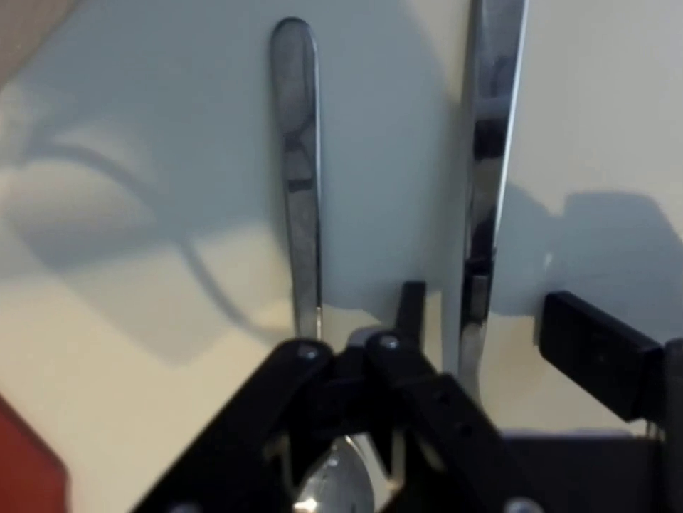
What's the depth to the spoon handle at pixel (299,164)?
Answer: 6.2 in.
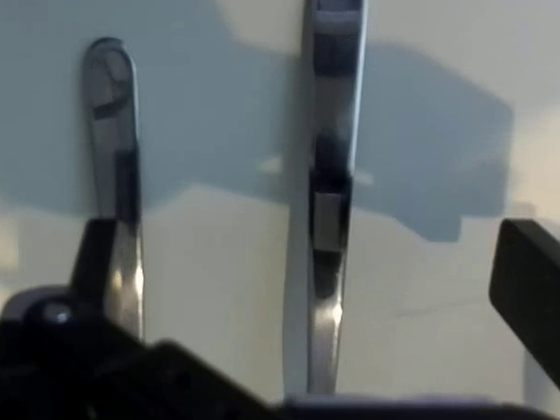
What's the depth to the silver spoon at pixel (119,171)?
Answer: 7.0 in.
